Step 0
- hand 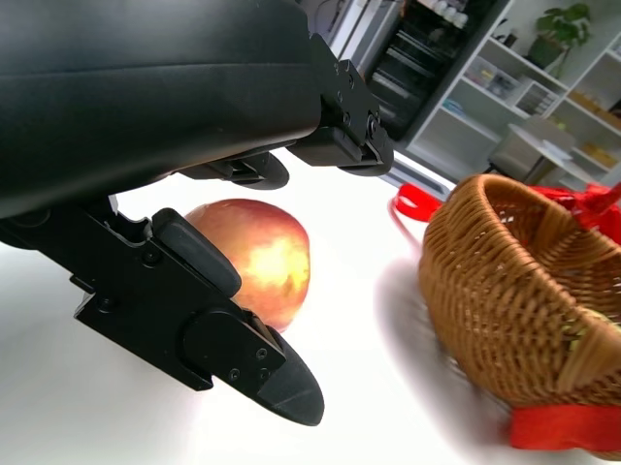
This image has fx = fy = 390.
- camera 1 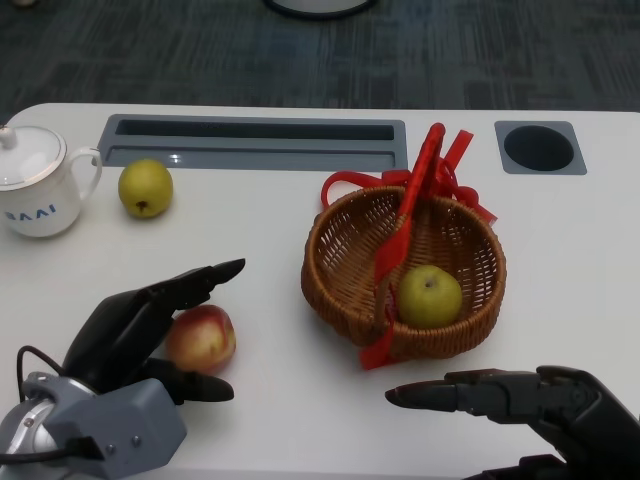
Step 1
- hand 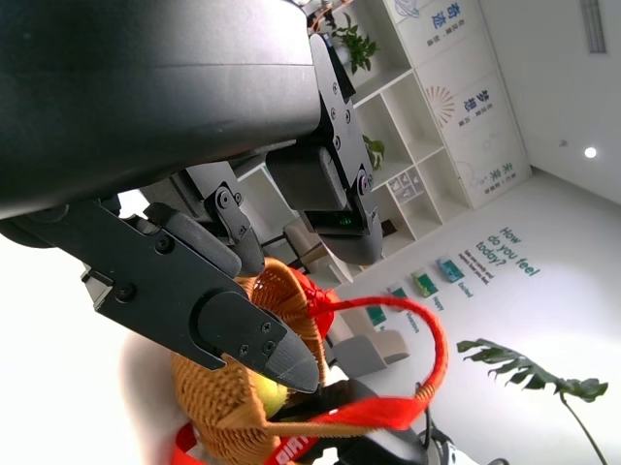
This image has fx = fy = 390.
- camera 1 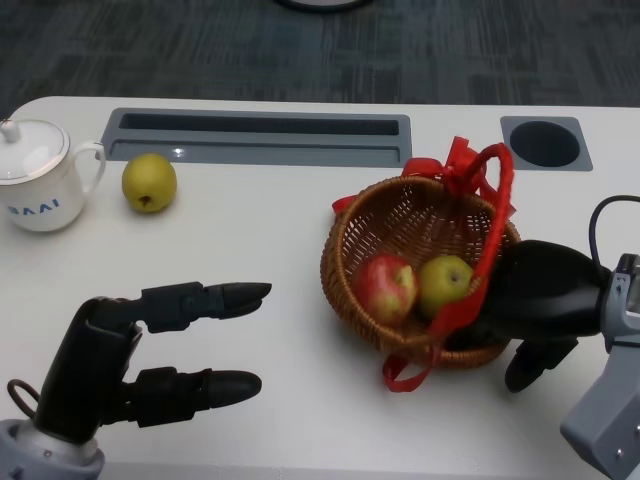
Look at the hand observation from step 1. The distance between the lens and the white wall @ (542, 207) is 361 centimetres.
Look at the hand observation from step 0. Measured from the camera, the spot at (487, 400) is 24 centimetres away.
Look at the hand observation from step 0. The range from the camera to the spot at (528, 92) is 322 centimetres.
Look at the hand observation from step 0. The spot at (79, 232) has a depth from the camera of 8 centimetres.
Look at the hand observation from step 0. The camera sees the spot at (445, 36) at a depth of 312 centimetres.
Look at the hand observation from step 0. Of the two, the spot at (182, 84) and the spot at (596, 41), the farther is the spot at (596, 41).
